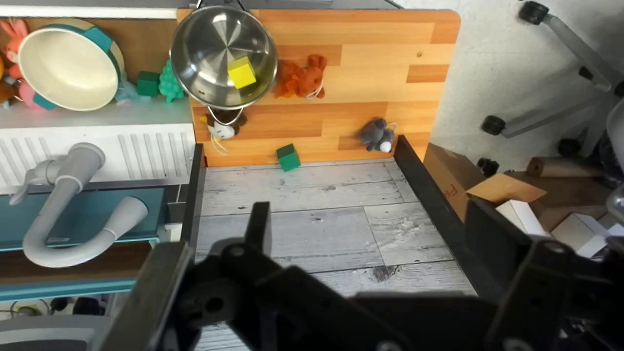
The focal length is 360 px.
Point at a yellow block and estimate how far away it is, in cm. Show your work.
Location: (242, 72)
Edges: (235, 60), (245, 86)
Size in pixels = √((245 − 235)² + (86 − 60)²) = 28 px
Physical size ≈ 3.9 cm
Depth = focal length × physical size ÷ size in pixels = 360 × 3.9 ÷ 28 = 50.1 cm
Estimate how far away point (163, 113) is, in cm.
57.1
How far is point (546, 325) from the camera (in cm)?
7.4
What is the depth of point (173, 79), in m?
0.568
